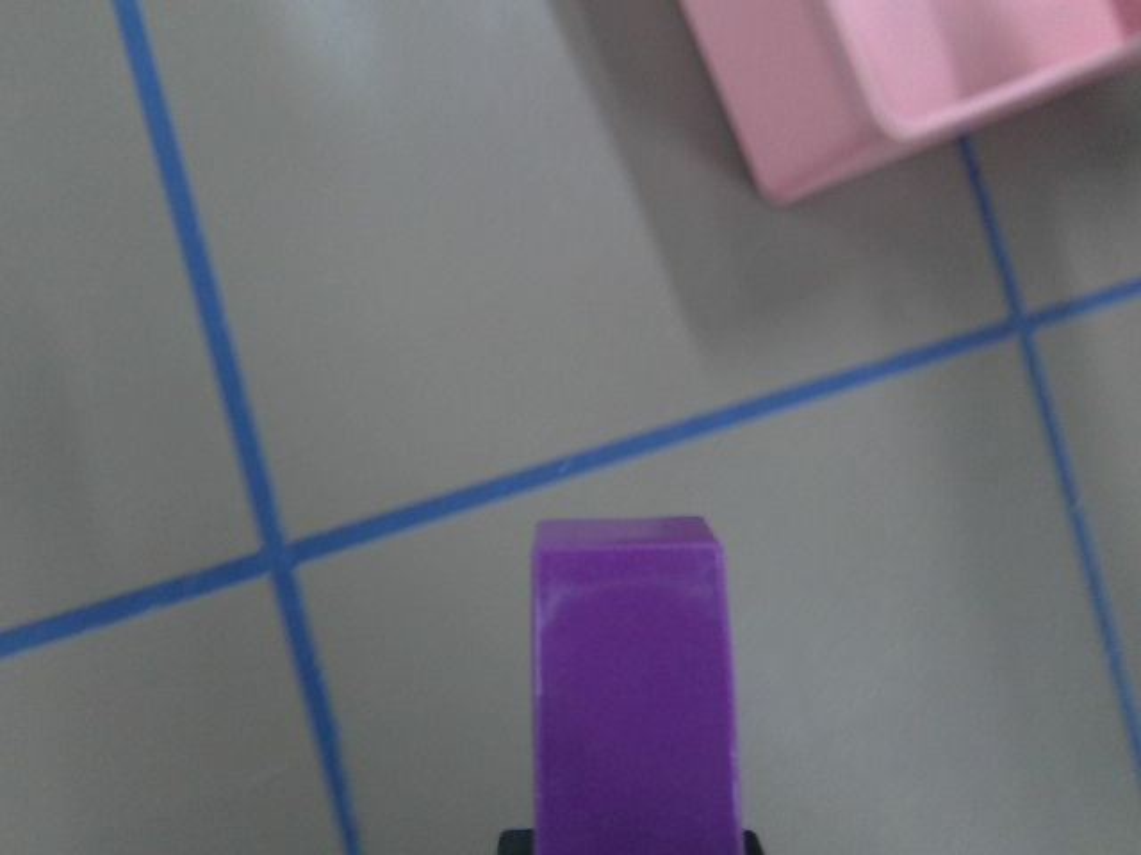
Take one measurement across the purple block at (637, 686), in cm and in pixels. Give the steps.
True span ≈ 3.1 cm
Edge pixels: (533, 688), (731, 686)
Span in pixels = √((731 − 533)² + (688 − 686)²) = 198 px
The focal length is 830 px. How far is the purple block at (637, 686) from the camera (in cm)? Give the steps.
Depth = focal length × true span / span in pixels = 830 × 3.1 / 198 = 13.0 cm
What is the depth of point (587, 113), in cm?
40.1
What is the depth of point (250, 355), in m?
0.35
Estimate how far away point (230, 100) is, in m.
0.36
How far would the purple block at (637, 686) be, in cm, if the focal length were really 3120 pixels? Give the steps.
Depth = focal length × true span / span in pixels = 3120 × 3.1 / 198 = 48.8 cm
